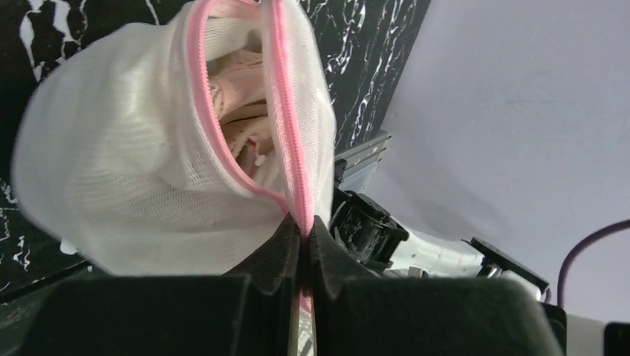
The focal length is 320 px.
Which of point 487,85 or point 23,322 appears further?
point 487,85

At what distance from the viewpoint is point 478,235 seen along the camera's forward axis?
62.8 cm

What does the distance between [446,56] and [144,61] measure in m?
0.566

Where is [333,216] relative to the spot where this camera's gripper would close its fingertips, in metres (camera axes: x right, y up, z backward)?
(0.035, -0.030, -0.289)

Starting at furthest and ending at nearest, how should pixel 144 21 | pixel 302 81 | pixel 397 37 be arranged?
pixel 397 37, pixel 144 21, pixel 302 81

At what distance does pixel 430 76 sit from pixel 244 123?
1.735ft

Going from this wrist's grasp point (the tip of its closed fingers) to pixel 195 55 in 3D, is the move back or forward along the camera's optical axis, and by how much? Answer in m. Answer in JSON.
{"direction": "back", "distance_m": 0.028}

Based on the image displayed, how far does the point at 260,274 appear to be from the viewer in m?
0.079

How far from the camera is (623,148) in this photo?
18.48 inches

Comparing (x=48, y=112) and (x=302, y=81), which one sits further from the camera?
(x=48, y=112)

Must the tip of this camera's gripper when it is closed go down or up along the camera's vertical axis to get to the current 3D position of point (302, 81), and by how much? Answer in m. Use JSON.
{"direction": "up", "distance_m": 0.055}

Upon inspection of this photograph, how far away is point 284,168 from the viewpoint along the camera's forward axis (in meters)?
0.112

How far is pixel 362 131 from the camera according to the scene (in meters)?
0.555

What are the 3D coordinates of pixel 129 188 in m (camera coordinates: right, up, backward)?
(-0.079, -0.003, -0.140)

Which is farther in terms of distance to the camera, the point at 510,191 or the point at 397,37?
the point at 510,191

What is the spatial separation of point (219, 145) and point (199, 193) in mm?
26

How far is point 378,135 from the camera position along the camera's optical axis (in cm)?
64.4

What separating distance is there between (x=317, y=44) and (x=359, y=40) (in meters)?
0.090

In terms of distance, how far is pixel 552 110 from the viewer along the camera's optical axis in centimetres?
50.3

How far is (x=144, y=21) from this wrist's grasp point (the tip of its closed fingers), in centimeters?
14.5

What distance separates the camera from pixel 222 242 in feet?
0.493

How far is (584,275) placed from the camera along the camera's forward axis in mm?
550

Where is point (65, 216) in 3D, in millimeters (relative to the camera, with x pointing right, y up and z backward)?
(-115, -16, -149)

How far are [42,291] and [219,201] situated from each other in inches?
6.72

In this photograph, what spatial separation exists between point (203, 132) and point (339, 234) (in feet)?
1.058

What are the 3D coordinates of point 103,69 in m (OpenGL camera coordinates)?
(-0.089, 0.048, -0.137)

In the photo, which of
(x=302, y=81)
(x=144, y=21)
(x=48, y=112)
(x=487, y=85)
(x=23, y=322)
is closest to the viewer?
(x=302, y=81)
